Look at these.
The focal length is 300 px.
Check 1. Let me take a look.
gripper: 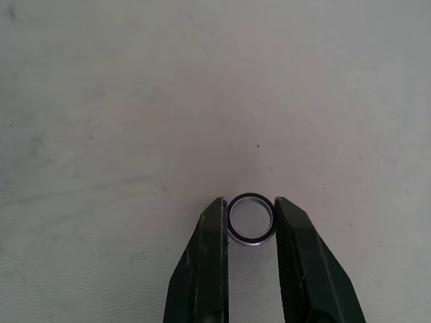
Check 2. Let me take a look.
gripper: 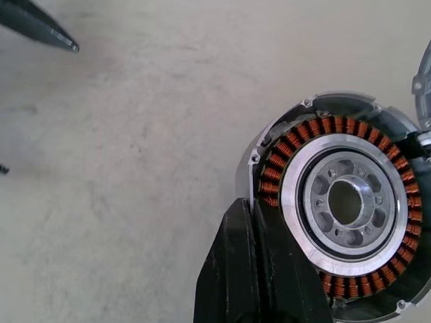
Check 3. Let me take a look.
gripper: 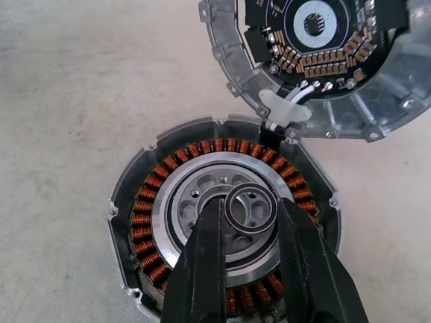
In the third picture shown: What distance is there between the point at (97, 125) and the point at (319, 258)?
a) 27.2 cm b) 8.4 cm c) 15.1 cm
c
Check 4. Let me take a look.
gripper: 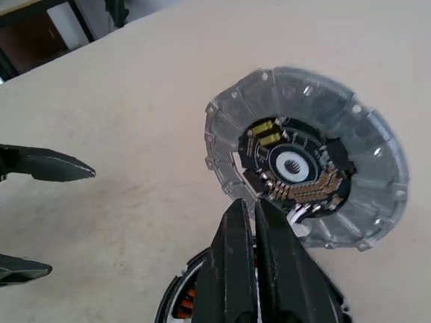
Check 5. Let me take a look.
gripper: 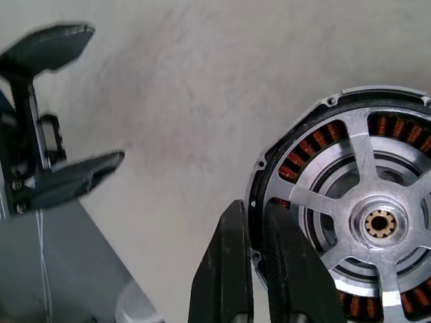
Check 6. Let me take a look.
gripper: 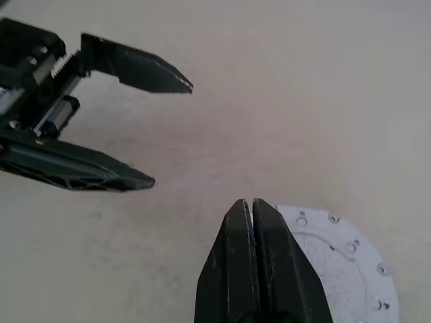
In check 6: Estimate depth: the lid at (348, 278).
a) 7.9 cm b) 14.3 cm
b
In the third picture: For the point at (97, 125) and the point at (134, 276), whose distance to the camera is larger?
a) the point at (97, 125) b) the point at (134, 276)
a
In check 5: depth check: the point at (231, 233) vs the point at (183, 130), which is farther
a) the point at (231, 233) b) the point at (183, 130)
b
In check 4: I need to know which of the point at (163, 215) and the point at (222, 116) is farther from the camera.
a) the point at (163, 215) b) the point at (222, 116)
a
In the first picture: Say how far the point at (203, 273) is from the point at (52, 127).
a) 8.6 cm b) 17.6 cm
a
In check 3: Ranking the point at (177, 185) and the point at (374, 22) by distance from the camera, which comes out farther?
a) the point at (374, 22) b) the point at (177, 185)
b
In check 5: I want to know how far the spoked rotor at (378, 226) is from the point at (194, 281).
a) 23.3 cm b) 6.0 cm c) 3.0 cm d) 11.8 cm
b
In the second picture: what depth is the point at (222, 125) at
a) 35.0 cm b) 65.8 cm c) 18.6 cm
c
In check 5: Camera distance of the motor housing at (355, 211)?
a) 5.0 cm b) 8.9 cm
b
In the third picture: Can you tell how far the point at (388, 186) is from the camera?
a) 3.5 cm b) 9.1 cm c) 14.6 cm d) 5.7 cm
c
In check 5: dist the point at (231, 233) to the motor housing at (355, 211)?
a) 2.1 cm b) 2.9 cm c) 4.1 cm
c
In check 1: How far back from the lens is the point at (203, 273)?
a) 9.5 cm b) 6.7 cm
b
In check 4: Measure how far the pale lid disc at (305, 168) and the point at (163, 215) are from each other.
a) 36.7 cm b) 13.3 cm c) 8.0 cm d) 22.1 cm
b
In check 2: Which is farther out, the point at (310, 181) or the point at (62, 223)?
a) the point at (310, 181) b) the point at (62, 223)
b
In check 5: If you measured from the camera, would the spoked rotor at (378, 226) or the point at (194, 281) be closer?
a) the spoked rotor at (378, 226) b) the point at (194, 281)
b
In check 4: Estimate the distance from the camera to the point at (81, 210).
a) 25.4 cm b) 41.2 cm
a
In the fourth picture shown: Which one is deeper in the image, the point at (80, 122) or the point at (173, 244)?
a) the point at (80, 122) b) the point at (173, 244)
a
